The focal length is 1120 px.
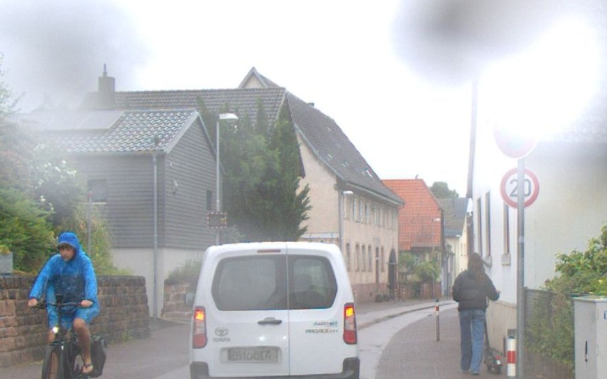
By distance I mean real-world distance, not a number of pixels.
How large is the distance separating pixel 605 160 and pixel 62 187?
491 inches

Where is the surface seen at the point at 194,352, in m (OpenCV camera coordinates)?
(-1.08, 1.54, 11.17)

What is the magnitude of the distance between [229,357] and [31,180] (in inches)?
474

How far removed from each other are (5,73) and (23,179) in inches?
275

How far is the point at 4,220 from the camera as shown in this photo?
20992mm

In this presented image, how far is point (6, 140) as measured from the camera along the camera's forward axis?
22.5 metres

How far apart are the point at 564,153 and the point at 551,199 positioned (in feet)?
2.37

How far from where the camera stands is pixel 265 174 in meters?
44.2

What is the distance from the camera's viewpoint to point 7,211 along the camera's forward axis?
21.0 meters

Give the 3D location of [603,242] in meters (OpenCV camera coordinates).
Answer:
(4.53, 0.76, 16.71)

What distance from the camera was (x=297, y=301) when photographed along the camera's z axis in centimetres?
1123

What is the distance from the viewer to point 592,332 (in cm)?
984

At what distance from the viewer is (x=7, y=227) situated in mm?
20925

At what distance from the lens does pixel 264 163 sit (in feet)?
144

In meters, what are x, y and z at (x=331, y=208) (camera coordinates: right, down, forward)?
(1.62, 1.07, 65.34)

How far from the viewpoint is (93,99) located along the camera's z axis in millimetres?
52933
